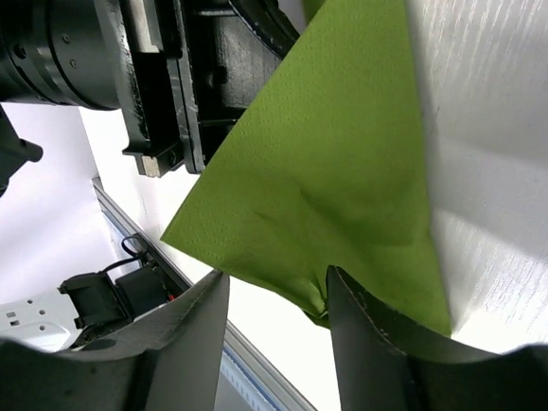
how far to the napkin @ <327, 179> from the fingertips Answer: It measures 1.7 in.
